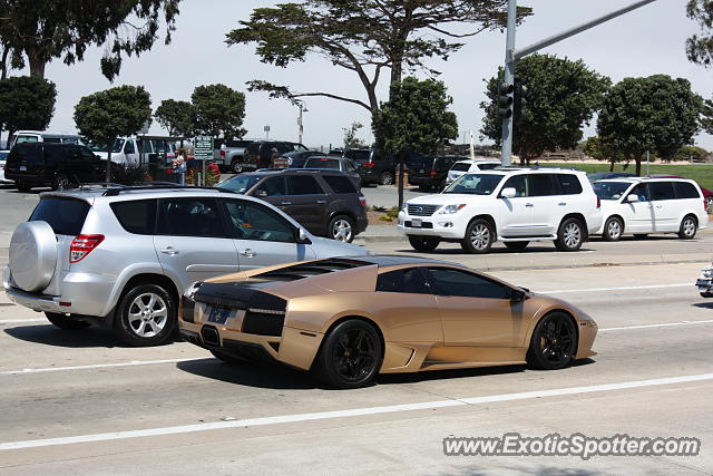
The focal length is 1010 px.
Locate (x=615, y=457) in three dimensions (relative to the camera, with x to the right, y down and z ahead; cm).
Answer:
(185, 156, 720)

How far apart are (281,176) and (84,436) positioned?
1666cm

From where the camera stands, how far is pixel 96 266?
423 inches

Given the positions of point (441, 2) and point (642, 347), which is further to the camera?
point (441, 2)

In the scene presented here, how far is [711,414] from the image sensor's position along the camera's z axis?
28.6 ft

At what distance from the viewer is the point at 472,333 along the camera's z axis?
10.0 m

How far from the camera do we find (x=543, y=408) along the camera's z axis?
28.9 feet

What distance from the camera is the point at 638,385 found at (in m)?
10.0

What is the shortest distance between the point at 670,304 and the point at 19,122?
5992 centimetres

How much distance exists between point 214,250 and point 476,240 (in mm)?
13023

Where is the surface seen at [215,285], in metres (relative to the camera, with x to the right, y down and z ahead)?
(-1.34, 0.46, 9.63)

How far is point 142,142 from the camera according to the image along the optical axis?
4525 centimetres

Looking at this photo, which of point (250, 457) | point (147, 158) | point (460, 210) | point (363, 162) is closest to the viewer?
point (250, 457)

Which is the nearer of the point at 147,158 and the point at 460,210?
the point at 460,210

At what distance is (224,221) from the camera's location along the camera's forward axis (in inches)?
468

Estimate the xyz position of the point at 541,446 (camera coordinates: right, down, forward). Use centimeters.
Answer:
(136, 153, 741)

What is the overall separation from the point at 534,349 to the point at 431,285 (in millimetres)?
1448

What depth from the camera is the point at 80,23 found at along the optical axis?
65.8 meters

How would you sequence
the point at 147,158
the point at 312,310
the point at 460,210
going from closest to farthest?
the point at 312,310, the point at 460,210, the point at 147,158

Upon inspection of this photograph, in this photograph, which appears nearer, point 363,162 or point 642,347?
point 642,347

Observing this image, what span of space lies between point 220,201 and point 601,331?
17.8ft

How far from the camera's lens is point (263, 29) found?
61.6 m

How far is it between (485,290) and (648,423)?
2.49 metres
